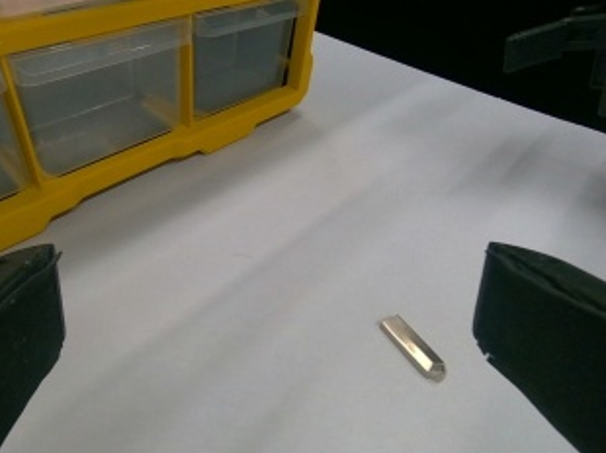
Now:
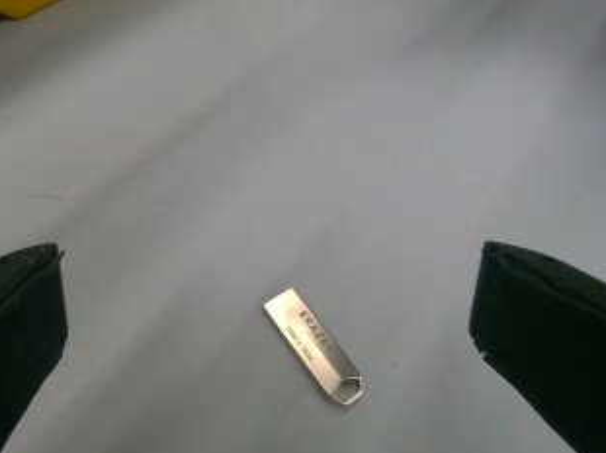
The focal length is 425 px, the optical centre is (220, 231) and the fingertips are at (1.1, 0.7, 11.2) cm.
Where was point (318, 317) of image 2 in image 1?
[415, 330]
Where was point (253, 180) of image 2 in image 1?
[365, 254]
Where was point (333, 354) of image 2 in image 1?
[426, 350]
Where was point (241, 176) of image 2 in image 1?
[358, 252]
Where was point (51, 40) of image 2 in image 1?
[229, 167]
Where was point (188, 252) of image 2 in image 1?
[331, 292]
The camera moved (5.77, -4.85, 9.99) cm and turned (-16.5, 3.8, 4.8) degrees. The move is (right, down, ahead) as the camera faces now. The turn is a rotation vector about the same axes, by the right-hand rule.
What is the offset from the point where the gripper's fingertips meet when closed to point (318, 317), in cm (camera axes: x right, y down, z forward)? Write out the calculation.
In image 1: (415, 330)
Lens distortion: small
Corrected for the turn = (415, 330) rotated by (16.5, -3.8, -4.8) degrees = (381, 190)
Parallax in y = 190 − 317 = -127 px
Pixels from centre = 190 − 231 = -41 px
Depth = (focal length × move down − pixels from centre × move ahead) ÷ parallax = (425 × (-4.85) − (-41) × 9.99) ÷ (-127) = (-2061.25 − (-409.59)) ÷ (-127) = -1651.66 ÷ (-127) = 13.0 cm
Right of the camera = (x − centre x) × depth ÷ focal length = (318 − 220) × 13.0 ÷ 425 = 3.0 cm
Down from the camera = (y − centre y) × depth ÷ focal length = (317 − 231) × 13.0 ÷ 425 = 2.6 cm
From the fingertips = (right, down, depth) − fingertips = (3.0, 2.6, 13.0) − (1.1, 0.7, 11.2) = (1.9, 1.9, 1.8) cm
If I closed now, would that point be between the fingertips? no
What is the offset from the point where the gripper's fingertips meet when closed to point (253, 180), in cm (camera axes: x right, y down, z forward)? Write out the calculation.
In image 1: (365, 254)
Lens distortion: small
Corrected for the turn = (365, 254) rotated by (16.5, -3.8, -4.8) degrees = (334, 119)
Parallax in x = 334 − 253 = 81 px
Pixels from centre = 334 − 220 = 114 px
Depth = (focal length × move right − pixels from centre × move ahead) ÷ parallax = (425 × 5.77 − 114 × 9.99) ÷ 81 = (2452.25 − 1138.86) ÷ 81 = 1313.39 ÷ 81 = 16.2 cm
Right of the camera = (x − centre x) × depth ÷ focal length = (253 − 220) × 16.2 ÷ 425 = 1.3 cm
Down from the camera = (y − centre y) × depth ÷ focal length = (180 − 231) × 16.2 ÷ 425 = -1.9 cm
From the fingertips = (right, down, depth) − fingertips = (1.3, -1.9, 16.2) − (1.1, 0.7, 11.2) = (0.2, -2.6, 5.0) cm
If I closed now, would that point be between the fingertips? no
